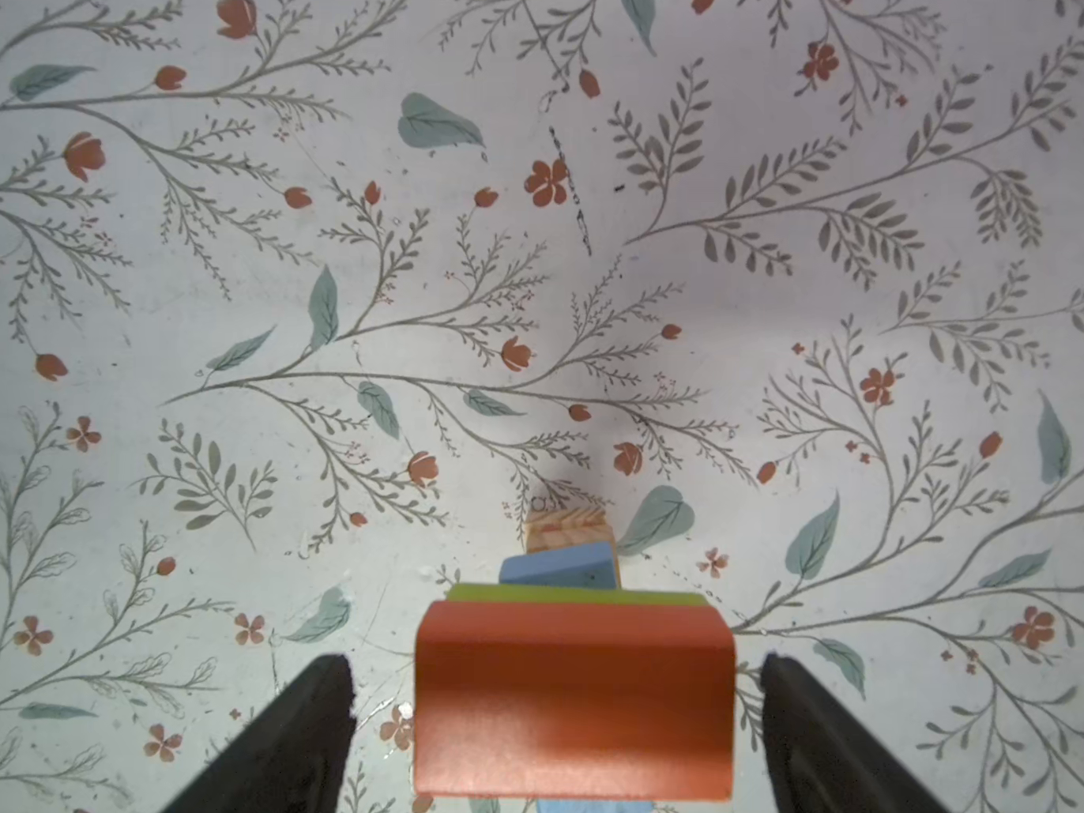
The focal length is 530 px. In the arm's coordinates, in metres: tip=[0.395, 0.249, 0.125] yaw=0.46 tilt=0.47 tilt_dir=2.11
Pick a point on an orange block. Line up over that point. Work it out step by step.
Orange block: pixel (570, 700)
Going straight down, the gripper lands at: (551, 680)
Gap right in the picture: about 0.003 m
Gap up in the picture: about -0.004 m
Picture right, in the arm's axes = (cos(yaw), sin(yaw)) = (cos(0.46), sin(0.46)) = (0.896, 0.444)
Picture up, in the arm's axes = (-sin(yaw), cos(yaw)) = (-0.444, 0.896)
Move = gap right * picture right + gap up * picture up = 0.003 * (0.896, 0.444) + (-0.004) * (-0.444, 0.896) = (0.004, -0.002) m
New position = tip + move = (0.395, 0.249) + (0.004, -0.002) = (0.399, 0.247) m
Length of the move = sqrt(0.004^2 + (-0.002)^2) = 0.004 m
Lined up already (within 0.02 m)? 0.004 < 0.02, so yes
